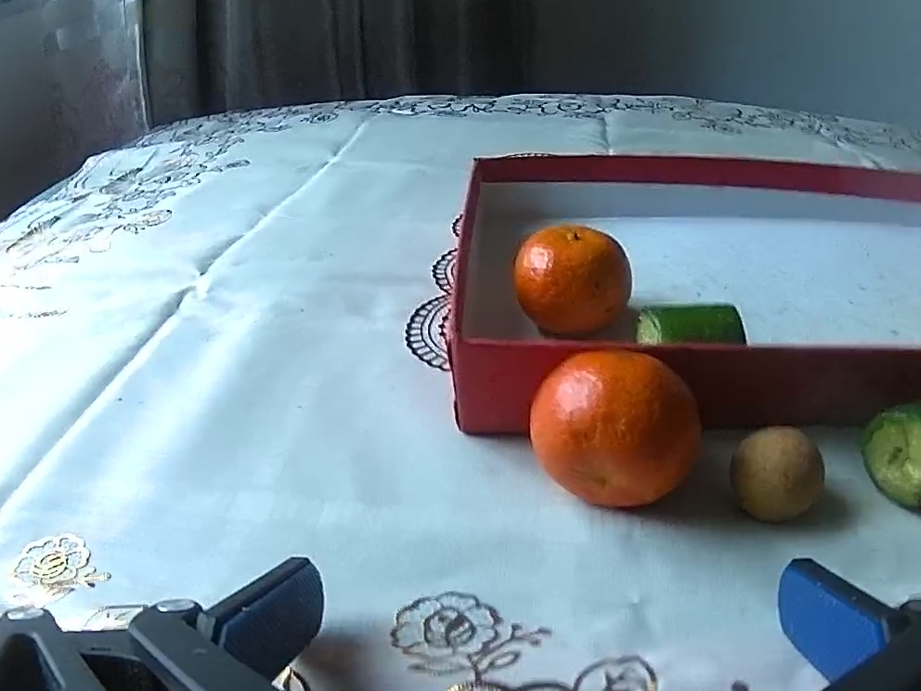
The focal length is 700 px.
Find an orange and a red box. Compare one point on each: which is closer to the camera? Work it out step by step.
Orange: pixel (616, 421), depth ≈ 17.0 cm
Red box: pixel (739, 232), depth ≈ 34.9 cm
Comparison: 17.0 < 34.9
Answer: orange
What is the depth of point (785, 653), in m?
0.15
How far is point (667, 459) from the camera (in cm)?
17.4
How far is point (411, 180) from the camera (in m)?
0.42
